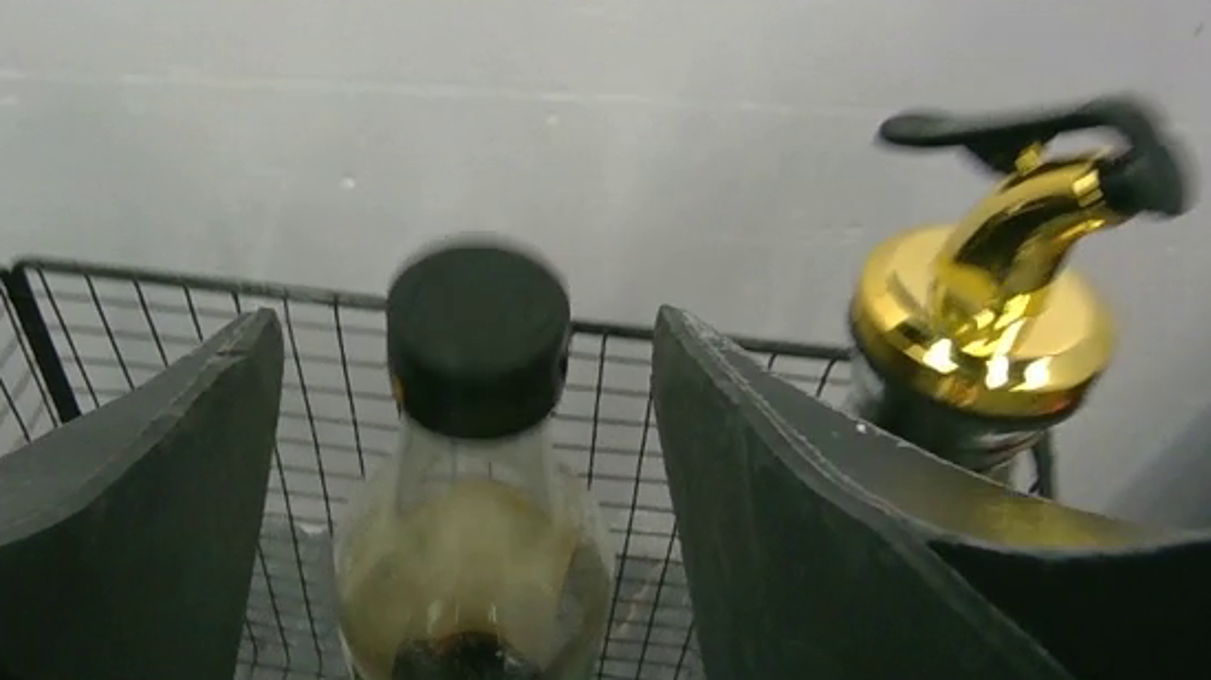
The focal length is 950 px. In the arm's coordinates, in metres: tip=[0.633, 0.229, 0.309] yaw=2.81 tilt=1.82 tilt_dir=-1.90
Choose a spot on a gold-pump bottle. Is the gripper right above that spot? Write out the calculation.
Gold-pump bottle: at (1009, 293)
Spot straight below the gripper: (467, 358)
Error right in the image ≈ 0.074 m
Error up in the image ≈ -0.013 m, ignoring height (the point only appears above the landing spot because of the viewpoint)
Image right, in the arm's axes = (cos(yaw), sin(yaw)) = (cos(2.81), sin(2.81)) = (-0.946, 0.326)
Image up, in the arm's axes = (-sin(yaw), cos(yaw)) = (-0.326, -0.946)
Move = error right * image right + error up * image up = 0.074 * (-0.946, 0.326) + (-0.013) * (-0.326, -0.946) = (-0.066, 0.036) m
Goal = tip + move = (0.633, 0.229) + (-0.066, 0.036) = (0.567, 0.265) m
Distance to move = sqrt((-0.066)^2 + 0.036^2) = 0.075 m
Lined up (within 0.02 m)? 0.075 >= 0.02, so no
